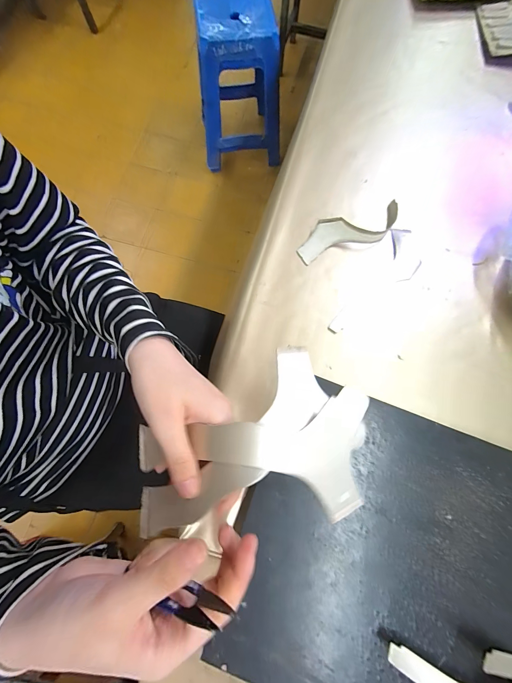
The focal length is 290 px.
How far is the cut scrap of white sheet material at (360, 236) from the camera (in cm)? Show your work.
Endpoints: (300, 260), (410, 230)
Real size ≈ 16.0 cm
Size in pixels = √((410 − 300)² + (260 − 230)²) = 114 px
Distance = focal length × real size ÷ size in pixels = 290 × 16.0 ÷ 114 = 40.7 cm
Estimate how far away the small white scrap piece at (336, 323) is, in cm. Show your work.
Endpoints: (347, 310), (330, 333)
Real size ≈ 3.9 cm
Size in pixels = √((347 − 330)² + (333 − 310)²) = 29 px
Distance = focal length × real size ÷ size in pixels = 290 × 3.9 ÷ 29 = 39.0 cm
